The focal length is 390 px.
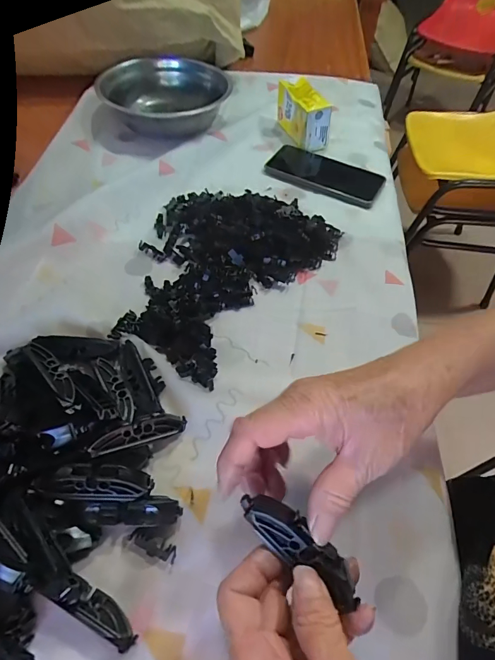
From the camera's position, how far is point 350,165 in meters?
0.578

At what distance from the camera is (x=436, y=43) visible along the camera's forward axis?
5.207 feet

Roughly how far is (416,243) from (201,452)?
3.072 feet

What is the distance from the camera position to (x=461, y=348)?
0.803 ft

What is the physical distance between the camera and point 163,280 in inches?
16.72

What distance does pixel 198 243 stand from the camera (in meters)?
0.434

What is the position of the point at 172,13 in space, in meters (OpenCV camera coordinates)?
(-0.119, -0.499, 0.612)

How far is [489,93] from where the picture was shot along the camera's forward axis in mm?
1536

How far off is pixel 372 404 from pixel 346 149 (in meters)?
0.510

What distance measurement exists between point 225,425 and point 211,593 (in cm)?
11.7

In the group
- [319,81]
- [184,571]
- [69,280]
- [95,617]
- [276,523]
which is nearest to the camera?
[276,523]

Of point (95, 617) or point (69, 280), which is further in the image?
point (69, 280)

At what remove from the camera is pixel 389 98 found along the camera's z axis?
6.181 feet

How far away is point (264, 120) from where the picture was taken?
2.097 feet

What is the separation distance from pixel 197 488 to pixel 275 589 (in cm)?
10.5

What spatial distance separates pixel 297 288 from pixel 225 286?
83 mm

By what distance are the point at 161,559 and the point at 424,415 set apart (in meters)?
0.203

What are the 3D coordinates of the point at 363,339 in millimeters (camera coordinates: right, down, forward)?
(117, 10, 392)

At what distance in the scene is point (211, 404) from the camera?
13.16 inches

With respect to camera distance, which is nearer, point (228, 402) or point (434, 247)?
point (228, 402)

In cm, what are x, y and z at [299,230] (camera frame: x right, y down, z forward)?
(6.1, -11.6, 45.2)

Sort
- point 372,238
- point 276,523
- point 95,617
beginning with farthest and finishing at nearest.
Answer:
point 372,238
point 95,617
point 276,523

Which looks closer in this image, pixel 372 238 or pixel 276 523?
pixel 276 523
